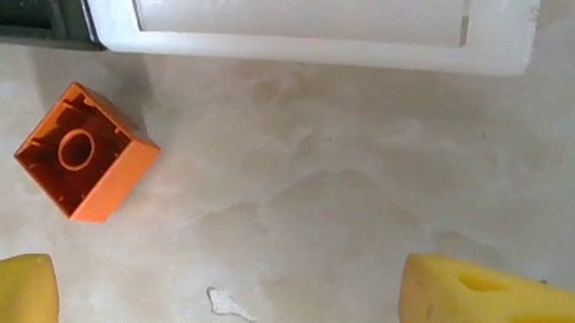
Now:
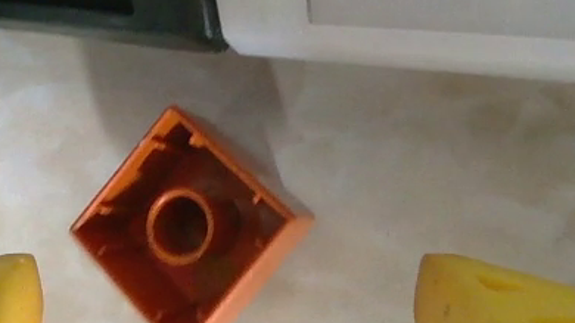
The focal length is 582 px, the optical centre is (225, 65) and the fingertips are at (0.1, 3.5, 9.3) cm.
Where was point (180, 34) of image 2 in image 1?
[78, 40]
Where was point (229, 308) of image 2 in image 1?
[99, 191]
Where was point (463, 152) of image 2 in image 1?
[248, 111]
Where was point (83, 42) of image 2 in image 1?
[29, 50]
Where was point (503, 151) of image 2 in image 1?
[269, 109]
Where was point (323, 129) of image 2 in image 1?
[173, 99]
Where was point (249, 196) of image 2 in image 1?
[113, 129]
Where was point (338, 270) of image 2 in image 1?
[176, 183]
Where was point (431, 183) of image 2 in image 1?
[230, 129]
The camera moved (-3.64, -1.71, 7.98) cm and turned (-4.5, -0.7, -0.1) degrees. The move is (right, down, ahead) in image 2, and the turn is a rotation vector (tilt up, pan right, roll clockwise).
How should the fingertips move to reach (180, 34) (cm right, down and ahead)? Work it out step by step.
Same point in image 1: (78, 40)
Lens distortion: small
Without the rotation = (78, 40) rotated by (4.5, 0.7, 0.1) degrees = (85, -6)
Parallax in x = 85 - 180 = -95 px
Pixels from centre = 85 - 225 = -140 px
Depth = (focal length * move right - pixels from centre * move ahead) / parallax = (582 * (-3.64) - (-140) * 7.98) / (-95) = (-2118.48 - (-1117.2)) / (-95) = -1001.28 / (-95) = 10.5 cm
Right of the camera = (x - centre x) * depth / focal length = (180 - 225) * 10.5 / 582 = -0.8 cm
Down from the camera = (y - centre y) * depth / focal length = (34 - 65) * 10.5 / 582 = -0.6 cm
Offset = (right, down, depth) - fingertips = (-0.8, -0.6, 10.5) - (0.1, 3.5, 9.3) = (-0.9, -4.1, 1.2) cm
Between the fingers? no
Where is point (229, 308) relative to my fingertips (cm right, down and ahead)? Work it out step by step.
Same point in image 1: (99, 191)
Lens distortion: small
Without the rotation = (99, 191) rotated by (4.5, 0.7, 0.1) degrees = (108, 143)
Parallax in y = 143 - 308 = -165 px
Pixels from centre = 143 - 65 = 78 px
Depth = (focal length * move down - pixels from centre * move ahead) / parallax = (582 * (-1.71) - 78 * 7.98) / (-165) = (-995.22 - 622.44) / (-165) = -1617.66 / (-165) = 9.8 cm
Right of the camera = (x - centre x) * depth / focal length = (229 - 225) * 9.8 / 582 = 0.1 cm
Down from the camera = (y - centre y) * depth / focal length = (308 - 65) * 9.8 / 582 = 4.1 cm
Offset = (right, down, depth) - fingertips = (0.1, 4.1, 9.8) - (0.1, 3.5, 9.3) = (0.0, 0.6, 0.5) cm
Between the fingers? yes
